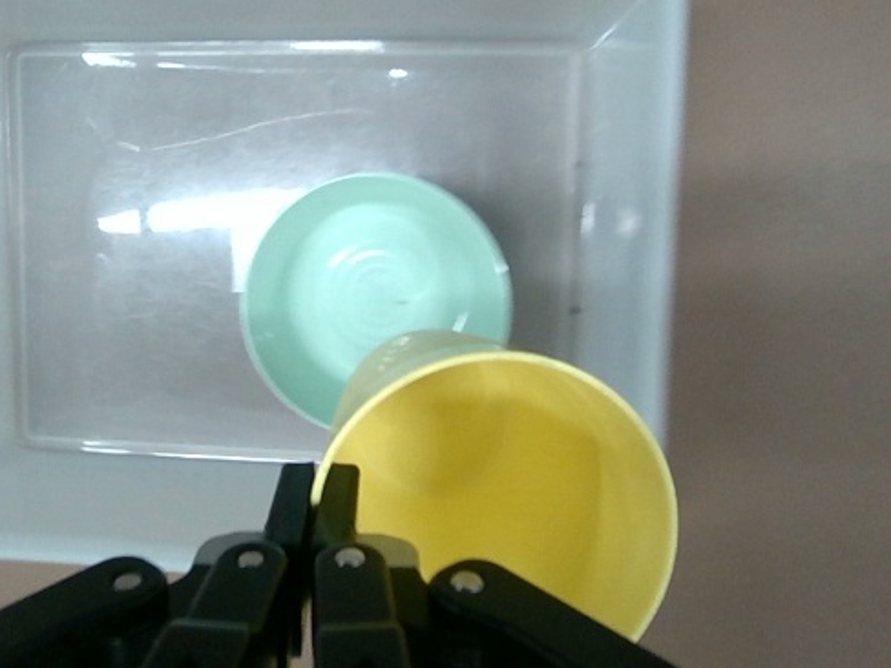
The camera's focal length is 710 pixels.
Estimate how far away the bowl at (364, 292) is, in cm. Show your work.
Actual size ≈ 12.5 cm
Edges: (244, 344), (487, 229)
Size in the image = √((487 − 244)² + (344 − 229)²) = 269 px
Depth = focal length × actual size / size in the image = 710 × 12.5 / 269 = 33.0 cm
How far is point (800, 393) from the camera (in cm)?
34.7
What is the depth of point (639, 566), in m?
0.154
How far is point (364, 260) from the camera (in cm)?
36.1
